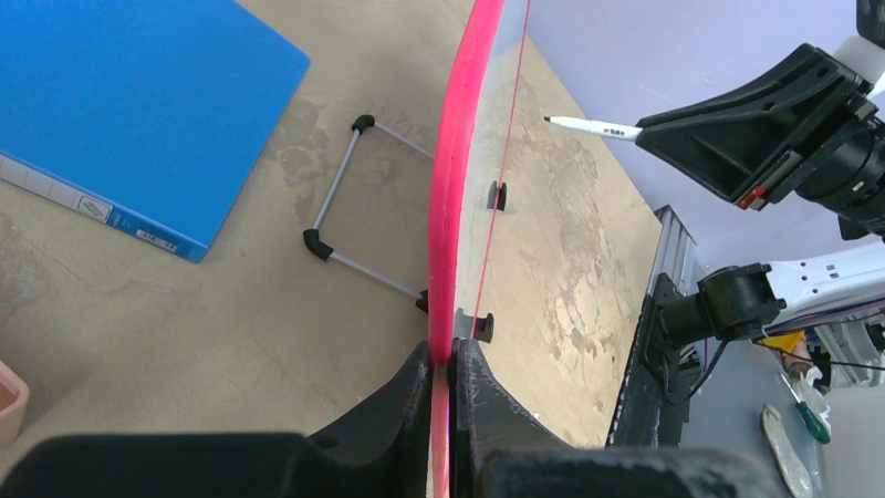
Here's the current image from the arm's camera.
The white marker closer than 10 centimeters to the fingertips? nope
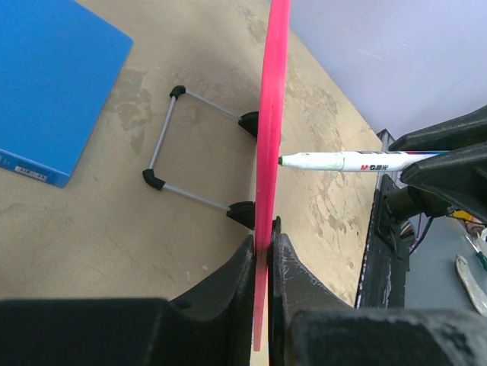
The white marker closer than 10 centimeters to the fingertips? yep
